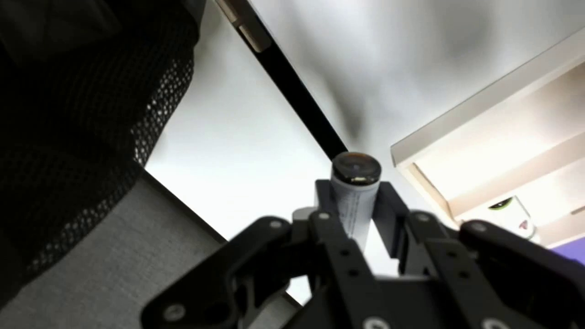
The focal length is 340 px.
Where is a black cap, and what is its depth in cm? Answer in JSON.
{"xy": [356, 167], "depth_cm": 16.7}
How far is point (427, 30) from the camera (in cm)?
22.3
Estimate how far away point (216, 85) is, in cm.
25.8
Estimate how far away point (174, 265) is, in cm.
33.8
